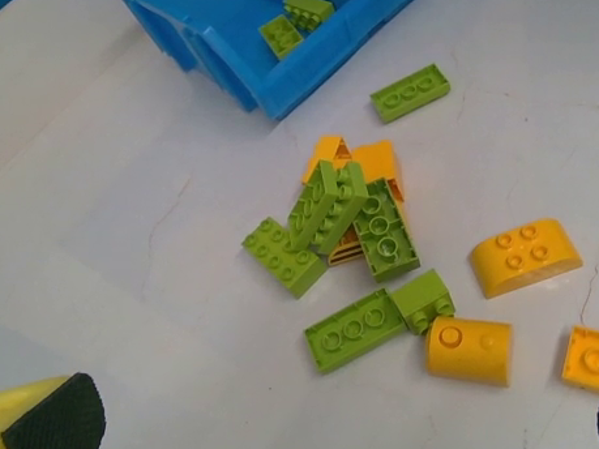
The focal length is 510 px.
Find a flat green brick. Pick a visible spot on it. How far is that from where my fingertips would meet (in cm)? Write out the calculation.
Where the fingertips would meet: pixel (348, 400), depth ≈ 9.4 cm
Flat green brick: pixel (411, 93), depth ≈ 44.0 cm
Forward = object depth - fingertip depth = 44.0 - 9.4 = 34.6 cm
Right of the fingertips ≈ 6.0 cm
Down from the fingertips ≈ -13.4 cm
Distance = √(forward² + right² + down²) = √(34.6² + 6.0² + (-13.4)²) = 37.6 cm
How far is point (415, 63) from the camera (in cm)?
47.5
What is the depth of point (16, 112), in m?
0.61
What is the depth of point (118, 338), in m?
0.41
